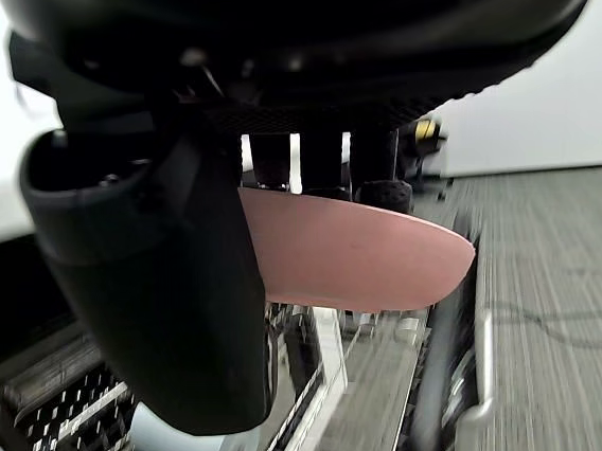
**Say the depth of the point at column 187, row 195. In centimetres, please. Reply in plain English.**
It's about 5.3cm away.

**If I'm looking through this camera, how far away is the point at column 440, row 12? In centimetres, please. Reply in plain English.**
Approximately 4.5cm.

**Where along the depth axis is the point at column 216, row 125, counting from the camera? In centimetres, please. Reply in plain English.**
It's about 7.1cm away.

**Which is the far one, the point at column 441, row 263 or the point at column 431, row 86? Reply in plain English.**
The point at column 441, row 263 is the farther one.

